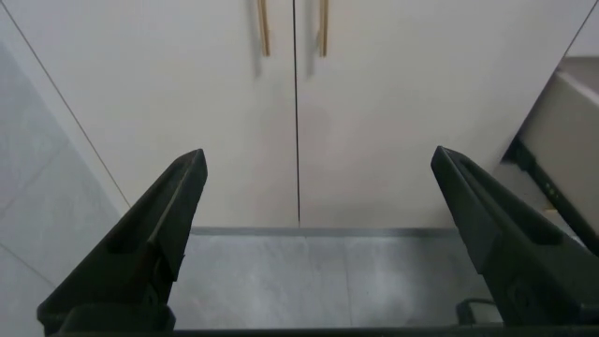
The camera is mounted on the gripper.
| distance the point at (560, 119) to the cupboard doors at (374, 112) | 29.7 cm. |
| the cupboard doors at (374, 112) camera distance | 54.0 cm. |
| the point at (343, 197)-the point at (560, 119) closer to camera | The point at (560, 119). |
| farther one between the point at (561, 138) and the point at (262, 269) | The point at (262, 269). |
| nearest to cam (the point at (99, 173)|the point at (227, 219)) | The point at (99, 173). |
| the point at (419, 155) z-depth | 61.3 cm. |
